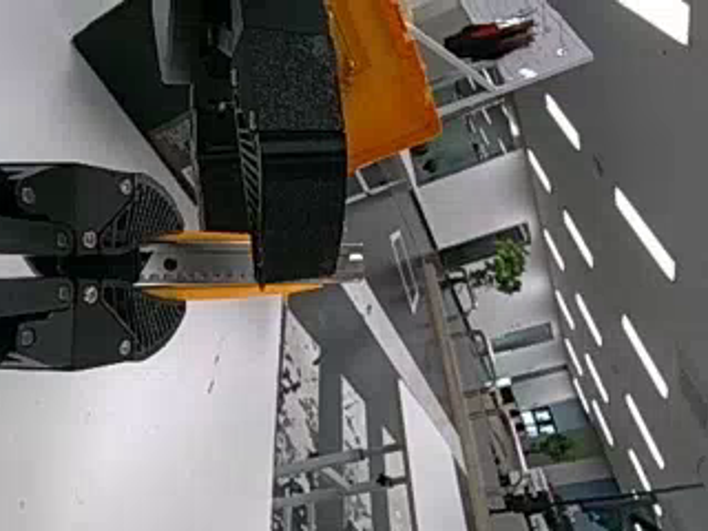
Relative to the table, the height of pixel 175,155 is 22 millimetres.
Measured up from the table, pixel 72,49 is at 0 millimetres.
